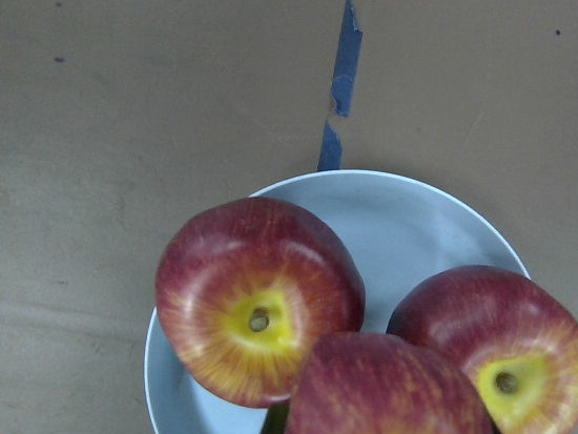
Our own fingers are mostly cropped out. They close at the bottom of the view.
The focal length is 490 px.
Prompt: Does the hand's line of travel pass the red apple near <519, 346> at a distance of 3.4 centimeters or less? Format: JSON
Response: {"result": false}

